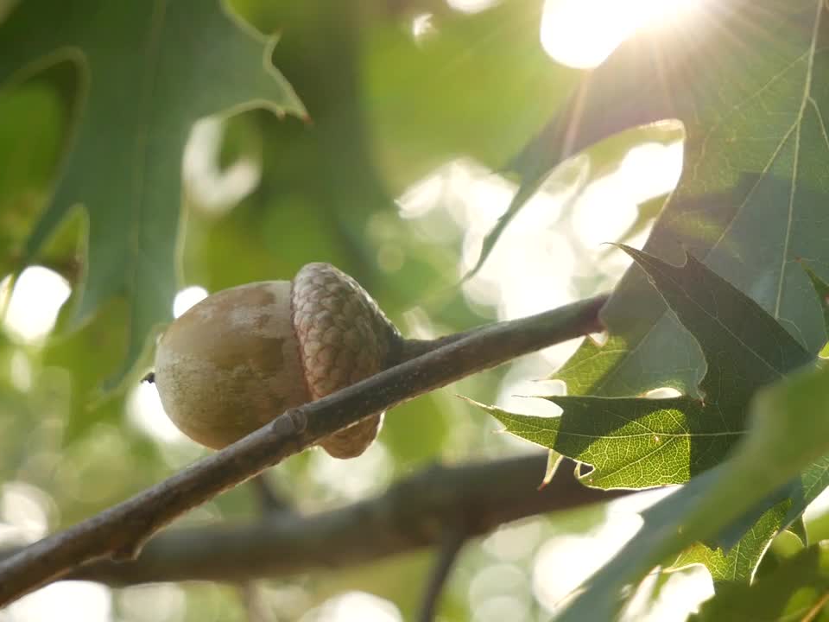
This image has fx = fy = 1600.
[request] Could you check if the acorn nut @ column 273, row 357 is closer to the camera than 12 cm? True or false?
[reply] False
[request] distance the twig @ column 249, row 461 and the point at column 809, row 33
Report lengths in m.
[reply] 0.085 m
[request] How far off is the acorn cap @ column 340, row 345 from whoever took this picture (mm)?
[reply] 161 mm
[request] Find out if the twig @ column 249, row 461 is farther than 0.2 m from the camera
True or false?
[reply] False
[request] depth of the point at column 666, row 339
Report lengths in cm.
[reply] 16.0 cm
